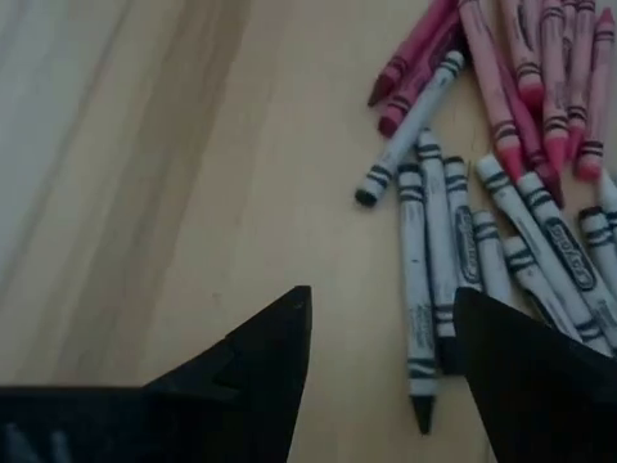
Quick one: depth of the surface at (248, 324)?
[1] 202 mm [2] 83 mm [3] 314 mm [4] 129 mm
2
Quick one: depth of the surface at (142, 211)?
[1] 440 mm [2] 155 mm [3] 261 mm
2
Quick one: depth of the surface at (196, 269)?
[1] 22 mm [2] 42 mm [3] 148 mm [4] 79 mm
3
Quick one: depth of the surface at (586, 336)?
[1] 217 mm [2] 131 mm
2
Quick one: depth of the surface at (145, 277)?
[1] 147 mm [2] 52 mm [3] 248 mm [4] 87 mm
1
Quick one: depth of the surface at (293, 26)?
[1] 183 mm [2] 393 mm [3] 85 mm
1
